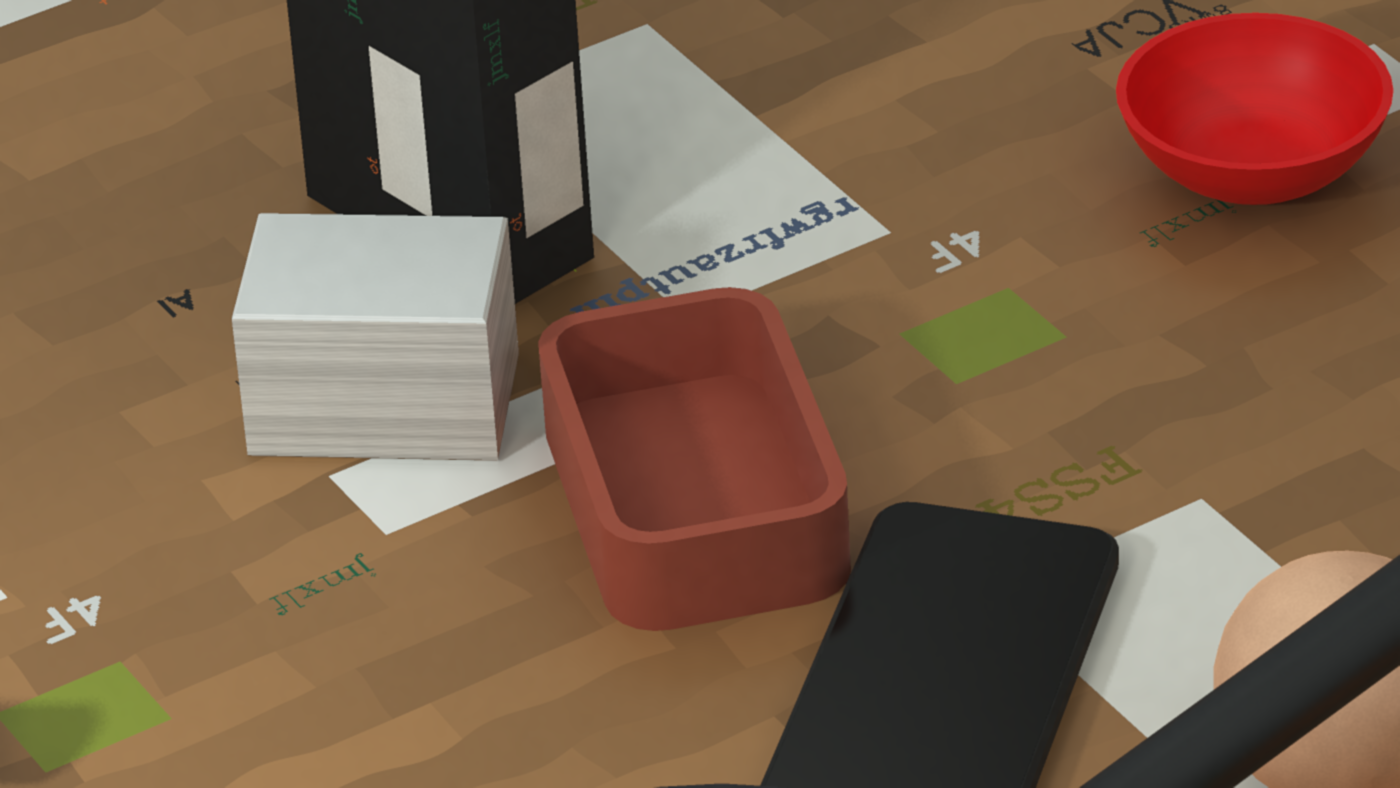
How far is the block at pixel 376,336 from where the picture was taken? No need to be exact. Answer: The depth is 1.7 metres.
How far is the tray at pixel 694,459 from where the picture was taken? No need to be exact. Answer: The depth is 1.7 metres.
How far is the bowl at pixel 1254,104 from where the picture was taken? No need to be exact. Answer: The depth is 1.9 metres.
I'm wondering whether the tray at pixel 694,459 is less wide than 0.1 metres. Write 1 for yes and 0 for no. Answer: 1
